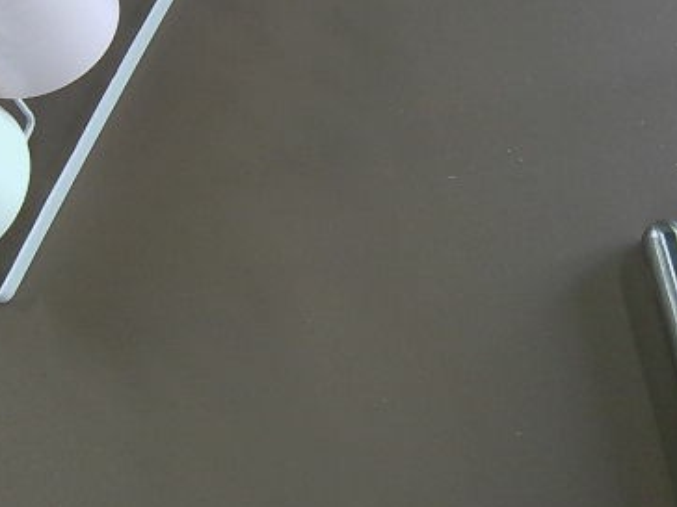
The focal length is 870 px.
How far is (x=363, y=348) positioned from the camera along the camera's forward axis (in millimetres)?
404

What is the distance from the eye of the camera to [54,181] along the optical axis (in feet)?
1.38

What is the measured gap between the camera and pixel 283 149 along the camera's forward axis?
1.391 feet

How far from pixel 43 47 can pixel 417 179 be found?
0.606 feet

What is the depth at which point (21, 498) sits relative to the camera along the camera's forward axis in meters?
0.39

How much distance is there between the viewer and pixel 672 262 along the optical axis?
394 millimetres

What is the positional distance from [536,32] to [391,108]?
8.5cm

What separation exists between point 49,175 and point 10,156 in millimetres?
106

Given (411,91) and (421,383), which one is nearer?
(421,383)

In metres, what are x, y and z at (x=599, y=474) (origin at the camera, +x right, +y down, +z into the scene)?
(0.117, 0.099, 0.392)

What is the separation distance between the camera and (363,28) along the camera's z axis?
43.6 centimetres

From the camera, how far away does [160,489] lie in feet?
1.29

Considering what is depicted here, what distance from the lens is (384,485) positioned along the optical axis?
1.287ft

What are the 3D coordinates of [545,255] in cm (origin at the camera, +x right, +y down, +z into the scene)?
(9.9, 0.1, 41.2)

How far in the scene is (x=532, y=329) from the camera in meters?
0.41

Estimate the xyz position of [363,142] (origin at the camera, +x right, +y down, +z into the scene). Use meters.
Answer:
(0.012, -0.055, 0.424)

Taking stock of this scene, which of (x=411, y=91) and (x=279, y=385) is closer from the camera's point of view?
(x=279, y=385)

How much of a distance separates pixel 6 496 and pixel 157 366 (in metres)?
0.09

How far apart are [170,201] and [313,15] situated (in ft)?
0.39

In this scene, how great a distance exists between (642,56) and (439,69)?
0.10m
